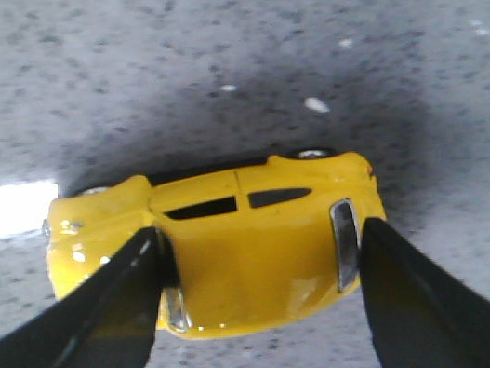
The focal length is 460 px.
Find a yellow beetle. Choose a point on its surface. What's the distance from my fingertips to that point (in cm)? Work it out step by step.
Where the fingertips would meet: at (268, 259), depth ≈ 11.7 cm
Yellow beetle: at (262, 237), depth ≈ 11.1 cm
Ahead = object depth - fingertip depth = 11.1 - 11.7 = -0.6 cm
Right of the fingertips ≈ -0.1 cm
Down from the fingertips ≈ -0.7 cm
Distance = sqrt(ahead^2 + right^2 + down^2) = sqrt((-0.6)^2 + (-0.1)^2 + (-0.7)^2) = 0.9 cm
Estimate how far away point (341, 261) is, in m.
0.114
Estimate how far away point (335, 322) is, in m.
0.166
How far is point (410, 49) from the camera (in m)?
0.155
